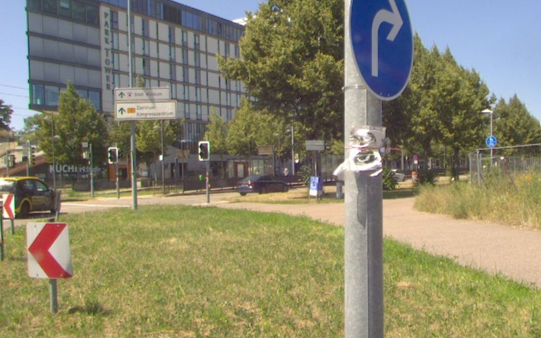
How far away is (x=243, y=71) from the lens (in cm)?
2853

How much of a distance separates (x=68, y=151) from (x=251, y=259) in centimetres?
5404

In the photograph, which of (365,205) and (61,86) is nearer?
(365,205)

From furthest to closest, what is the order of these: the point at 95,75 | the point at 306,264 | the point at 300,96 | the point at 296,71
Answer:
the point at 95,75 → the point at 300,96 → the point at 296,71 → the point at 306,264

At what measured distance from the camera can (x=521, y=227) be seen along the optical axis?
12353 mm

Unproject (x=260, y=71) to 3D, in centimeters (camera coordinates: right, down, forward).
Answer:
(-48, -480, 2800)

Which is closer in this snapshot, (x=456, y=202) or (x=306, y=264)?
(x=306, y=264)

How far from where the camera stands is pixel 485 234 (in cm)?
1148

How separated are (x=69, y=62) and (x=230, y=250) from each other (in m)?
72.2

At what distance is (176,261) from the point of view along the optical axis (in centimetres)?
844

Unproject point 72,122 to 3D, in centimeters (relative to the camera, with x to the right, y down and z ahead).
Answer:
(-2086, -472, 5889)

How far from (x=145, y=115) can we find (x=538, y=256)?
16796 millimetres

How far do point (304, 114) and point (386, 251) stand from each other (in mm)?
19898

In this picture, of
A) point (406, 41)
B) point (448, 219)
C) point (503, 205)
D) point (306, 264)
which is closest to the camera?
point (406, 41)

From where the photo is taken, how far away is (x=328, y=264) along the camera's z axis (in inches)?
291

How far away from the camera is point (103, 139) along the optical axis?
195 feet

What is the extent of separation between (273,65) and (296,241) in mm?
17765

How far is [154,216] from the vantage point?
18532 mm

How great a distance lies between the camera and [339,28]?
2116 mm

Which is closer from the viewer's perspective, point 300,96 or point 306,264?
point 306,264

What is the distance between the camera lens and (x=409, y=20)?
2691mm

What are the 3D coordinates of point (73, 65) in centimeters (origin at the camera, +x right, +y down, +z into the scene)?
(-2662, -1352, 7555)

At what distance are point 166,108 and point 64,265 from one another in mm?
17456
